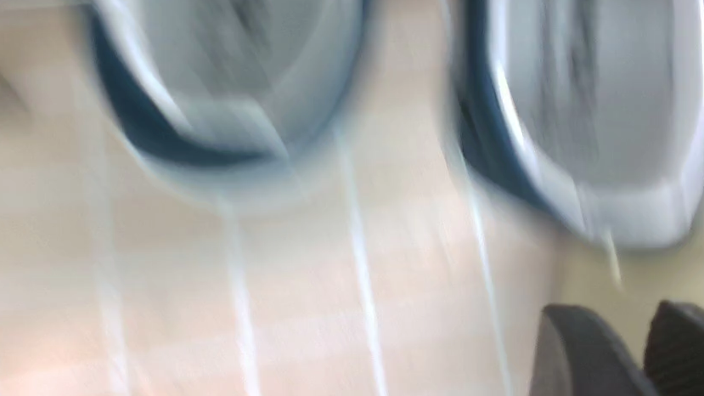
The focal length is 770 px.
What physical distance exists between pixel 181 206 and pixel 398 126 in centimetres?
8.7

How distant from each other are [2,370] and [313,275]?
11.6 centimetres

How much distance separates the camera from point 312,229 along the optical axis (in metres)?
0.286

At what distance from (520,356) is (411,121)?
98 mm

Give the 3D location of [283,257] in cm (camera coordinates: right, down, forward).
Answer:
(-2.6, 2.2, 28.5)

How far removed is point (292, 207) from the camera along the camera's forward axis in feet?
0.937

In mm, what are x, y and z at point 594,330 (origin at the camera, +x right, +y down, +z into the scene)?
(33, 18, 107)

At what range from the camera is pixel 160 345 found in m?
0.280

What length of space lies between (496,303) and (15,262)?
0.582 feet

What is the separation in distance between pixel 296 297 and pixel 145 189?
6.9cm

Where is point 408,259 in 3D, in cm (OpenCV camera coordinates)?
(2.1, 2.3, 29.0)

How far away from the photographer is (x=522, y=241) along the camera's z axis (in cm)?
29.4

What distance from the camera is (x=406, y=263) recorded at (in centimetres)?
29.0

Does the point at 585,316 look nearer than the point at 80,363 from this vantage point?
Yes

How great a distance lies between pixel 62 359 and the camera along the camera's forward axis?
27.6 cm

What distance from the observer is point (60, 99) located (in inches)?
10.95

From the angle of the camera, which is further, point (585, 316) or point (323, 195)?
point (323, 195)

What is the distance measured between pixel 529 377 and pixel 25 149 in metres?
0.205

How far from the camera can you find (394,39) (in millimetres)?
291

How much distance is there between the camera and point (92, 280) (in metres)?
0.277
